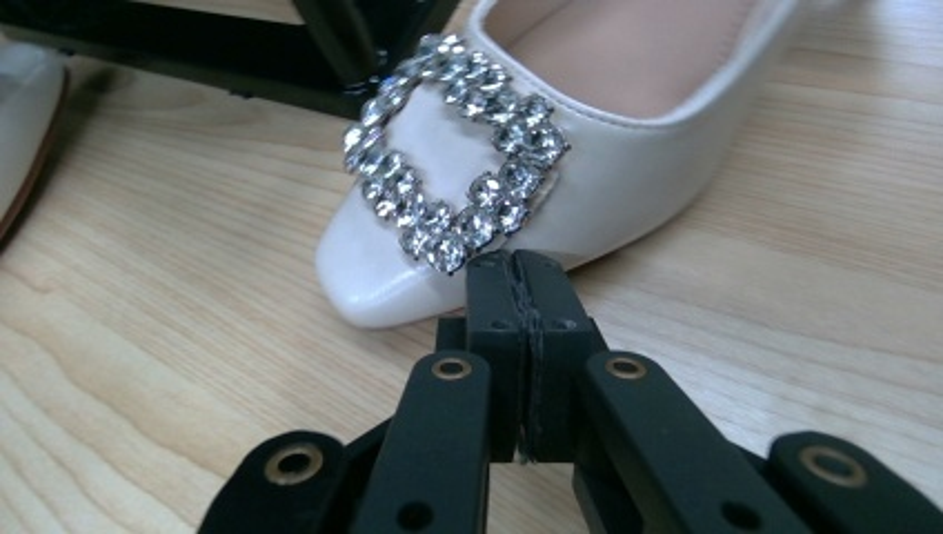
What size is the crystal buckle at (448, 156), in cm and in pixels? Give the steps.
Actual size ~ 4.1 cm
Edges: (397, 226), (509, 77)
Size in pixels = sqrt((509 - 397)**2 + (226 - 77)**2) = 186 px
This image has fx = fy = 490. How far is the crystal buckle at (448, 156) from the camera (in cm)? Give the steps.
Distance from the camera = focal length * actual size / size in pixels = 490 * 4.1 / 186 = 10.8 cm
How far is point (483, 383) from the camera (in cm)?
6.6
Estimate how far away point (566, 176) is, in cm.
10.5
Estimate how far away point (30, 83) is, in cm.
19.3
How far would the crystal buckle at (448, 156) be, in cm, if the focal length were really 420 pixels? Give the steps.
Distance from the camera = focal length * actual size / size in pixels = 420 * 4.1 / 186 = 9.3 cm
